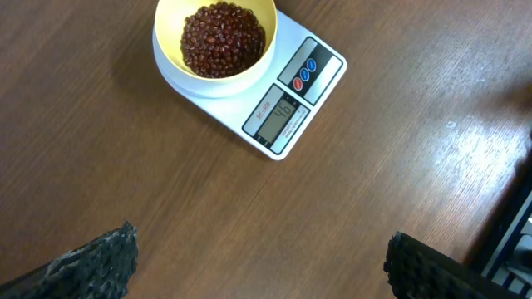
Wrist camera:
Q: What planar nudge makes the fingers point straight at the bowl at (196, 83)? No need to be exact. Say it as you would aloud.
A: Left by seven centimetres, up by one centimetre
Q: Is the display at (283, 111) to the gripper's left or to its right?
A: Right
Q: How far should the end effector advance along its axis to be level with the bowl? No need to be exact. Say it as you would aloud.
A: Twenty centimetres
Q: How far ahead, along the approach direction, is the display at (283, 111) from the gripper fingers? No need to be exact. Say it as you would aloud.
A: Twenty-four centimetres
